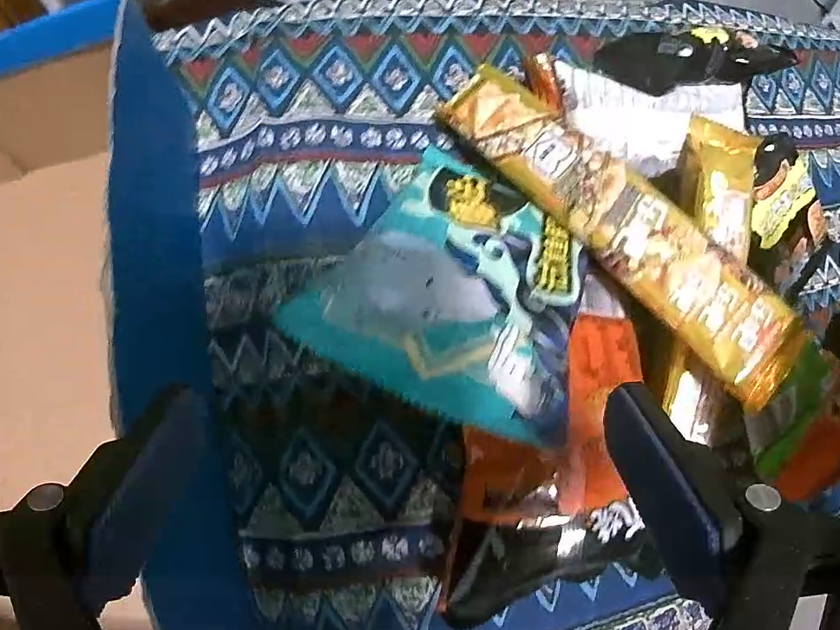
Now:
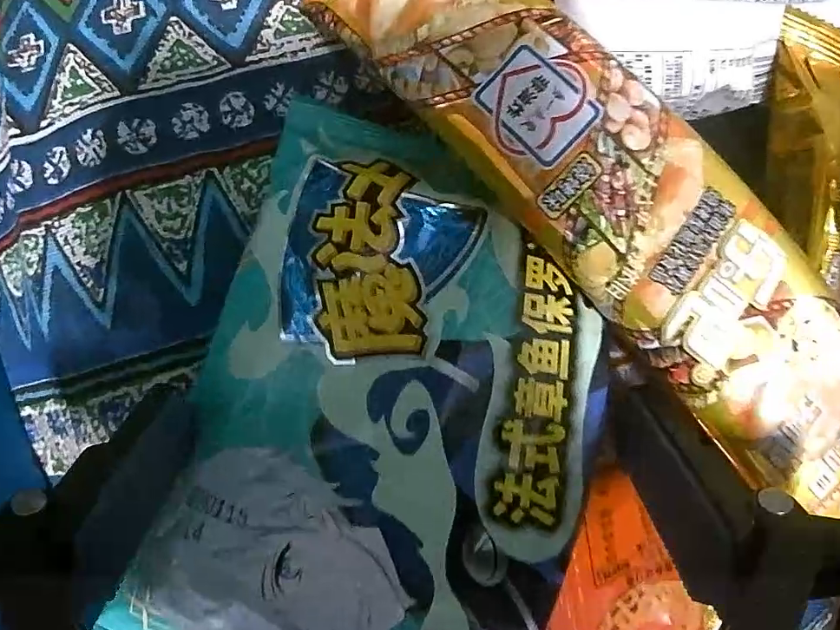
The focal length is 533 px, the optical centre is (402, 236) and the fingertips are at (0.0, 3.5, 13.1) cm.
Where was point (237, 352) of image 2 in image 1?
[405, 207]
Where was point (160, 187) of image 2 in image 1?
[350, 164]
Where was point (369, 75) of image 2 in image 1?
[471, 145]
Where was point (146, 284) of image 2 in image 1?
[332, 209]
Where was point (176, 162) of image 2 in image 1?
[361, 154]
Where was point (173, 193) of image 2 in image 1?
[357, 168]
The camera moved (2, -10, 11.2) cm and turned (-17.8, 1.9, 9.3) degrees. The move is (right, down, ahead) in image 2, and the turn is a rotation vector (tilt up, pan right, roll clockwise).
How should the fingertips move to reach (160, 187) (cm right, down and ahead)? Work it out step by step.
Same point in image 1: (350, 164)
Lens distortion: noticeable, but triangulation still works here
Without the rotation = (350, 164) rotated by (17.8, -1.9, -9.3) degrees = (300, -6)
Shift in y = -6 - 187 = -193 px
Pixels from centre = -6 - 236 = -242 px
Depth = (focal length * move down - pixels from centre * move ahead) / shift = (533 * (-10) - (-242) * 11.2) / (-193) = (-5330 - (-2710.4)) / (-193) = -2619.6 / (-193) = 13.6 cm
Right of the camera ≈ -6.7 cm
Down from the camera ≈ -1.3 cm
From the fingertips = (right, down, depth) - fingertips = (-6.7, -1.3, 13.6) - (0.0, 3.5, 13.1) = (-6.7, -4.8, 0.5) cm
Would the fingertips close on that exact spot? no
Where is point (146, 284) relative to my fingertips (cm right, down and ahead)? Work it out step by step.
Same point in image 1: (332, 209)
Lens distortion: noticeable, but triangulation still works here
Without the rotation = (332, 209) rotated by (17.8, -1.9, -9.3) degrees = (291, 49)
Shift in y = 49 - 284 = -235 px
Pixels from centre = 49 - 236 = -187 px
Depth = (focal length * move down - pixels from centre * move ahead) / shift = (533 * (-10) - (-187) * 11.2) / (-235) = (-5330 - (-2094.4)) / (-235) = -3235.6 / (-235) = 13.8 cm
Right of the camera ≈ -7.2 cm
Down from the camera ≈ 1.3 cm
From the fingertips = (right, down, depth) - fingertips = (-7.2, 1.3, 13.8) - (0.0, 3.5, 13.1) = (-7.2, -2.2, 0.7) cm
Would the fingertips close on that exact spot? no
